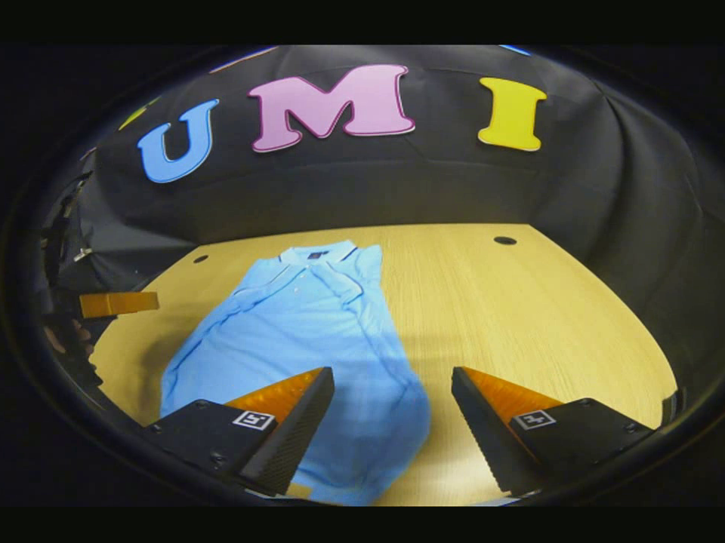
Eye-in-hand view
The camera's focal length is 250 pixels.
Point (316, 118) is at a depth of 17.1 in.
Point (312, 153) has a depth from the camera of 20.1 in.
Looking at point (472, 181) and point (482, 338), the one further back is point (472, 181).
Between point (572, 172) and point (266, 309), the lens is nearest to point (266, 309).
The Euclidean distance from point (572, 172) to point (266, 309) measures 35.3 in.
The camera is separated from point (471, 437) by 6.1 in.
